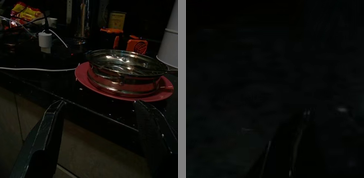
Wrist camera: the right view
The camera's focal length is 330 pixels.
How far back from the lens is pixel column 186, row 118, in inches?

Around 4.3 in.

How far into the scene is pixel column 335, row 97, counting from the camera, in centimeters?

Around 11.0 cm.

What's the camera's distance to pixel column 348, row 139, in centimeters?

Around 10.4 cm.

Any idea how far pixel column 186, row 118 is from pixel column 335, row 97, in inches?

Around 1.8 in.

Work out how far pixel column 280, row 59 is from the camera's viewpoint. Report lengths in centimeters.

Around 12.8 cm.

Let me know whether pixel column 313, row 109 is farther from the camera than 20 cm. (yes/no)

No.

